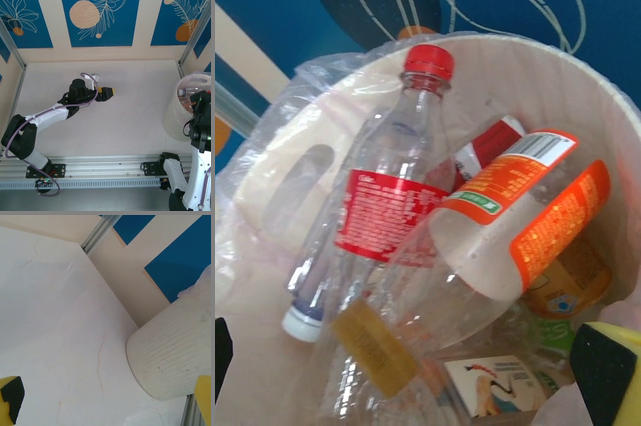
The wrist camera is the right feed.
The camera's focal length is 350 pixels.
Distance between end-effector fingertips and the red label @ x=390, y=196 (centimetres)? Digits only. 10.0
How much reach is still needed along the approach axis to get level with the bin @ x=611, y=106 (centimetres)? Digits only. 8.6
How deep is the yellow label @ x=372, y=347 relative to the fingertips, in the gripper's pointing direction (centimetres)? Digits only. 4.2
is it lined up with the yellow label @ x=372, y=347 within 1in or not No
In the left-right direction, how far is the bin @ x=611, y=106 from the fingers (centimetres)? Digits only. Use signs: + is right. +9.0
